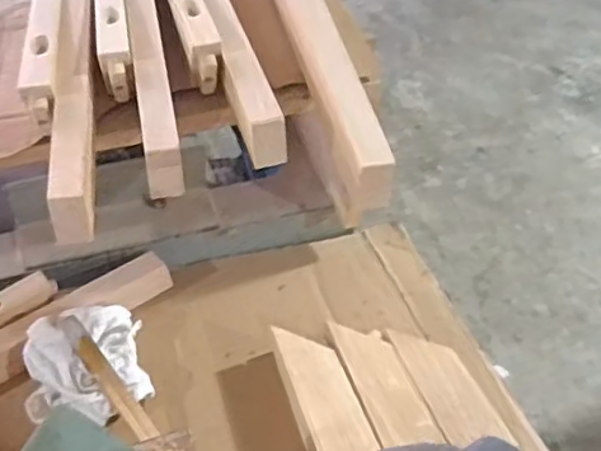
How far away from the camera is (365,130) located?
63.0 cm

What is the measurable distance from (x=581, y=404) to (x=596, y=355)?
16.2cm

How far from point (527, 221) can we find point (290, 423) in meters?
1.50

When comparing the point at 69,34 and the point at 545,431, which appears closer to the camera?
the point at 69,34

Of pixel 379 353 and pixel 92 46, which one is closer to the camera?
pixel 92 46

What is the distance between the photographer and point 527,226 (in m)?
2.10

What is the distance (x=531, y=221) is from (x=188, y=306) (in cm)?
143.3

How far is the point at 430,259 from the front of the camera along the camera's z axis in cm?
196.5

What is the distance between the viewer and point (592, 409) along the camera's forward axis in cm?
166.7

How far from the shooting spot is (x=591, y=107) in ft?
8.08

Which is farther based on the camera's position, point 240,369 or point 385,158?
point 240,369

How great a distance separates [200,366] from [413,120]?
5.621ft

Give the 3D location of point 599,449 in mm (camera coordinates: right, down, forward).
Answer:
(618, 472, 1603)

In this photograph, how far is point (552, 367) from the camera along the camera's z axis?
1708mm

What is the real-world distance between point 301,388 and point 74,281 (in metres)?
0.31

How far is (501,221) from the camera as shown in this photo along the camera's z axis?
6.934 ft

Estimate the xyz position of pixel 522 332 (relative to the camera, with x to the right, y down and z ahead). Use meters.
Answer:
(0.523, 0.258, 1.815)

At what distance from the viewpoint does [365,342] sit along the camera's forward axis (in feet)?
2.60

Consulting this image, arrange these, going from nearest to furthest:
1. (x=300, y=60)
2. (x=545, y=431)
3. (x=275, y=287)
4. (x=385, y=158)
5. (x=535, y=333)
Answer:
(x=385, y=158), (x=300, y=60), (x=275, y=287), (x=545, y=431), (x=535, y=333)

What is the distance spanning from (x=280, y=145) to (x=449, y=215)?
1.59 metres

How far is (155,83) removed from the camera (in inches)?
25.45

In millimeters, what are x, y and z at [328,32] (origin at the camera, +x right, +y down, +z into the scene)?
(24, -187, 722)

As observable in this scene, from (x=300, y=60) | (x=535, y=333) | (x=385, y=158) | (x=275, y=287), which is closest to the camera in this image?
(x=385, y=158)
